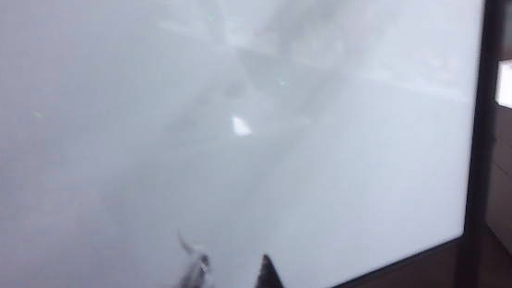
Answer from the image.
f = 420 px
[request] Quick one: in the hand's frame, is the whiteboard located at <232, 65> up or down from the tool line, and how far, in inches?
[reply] Move 4.6 inches down.
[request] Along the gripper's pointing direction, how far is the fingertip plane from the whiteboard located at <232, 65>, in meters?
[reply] Approximately 0.379 meters.
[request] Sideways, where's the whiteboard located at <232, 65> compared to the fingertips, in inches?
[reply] My estimate is 1.7 inches to the left.
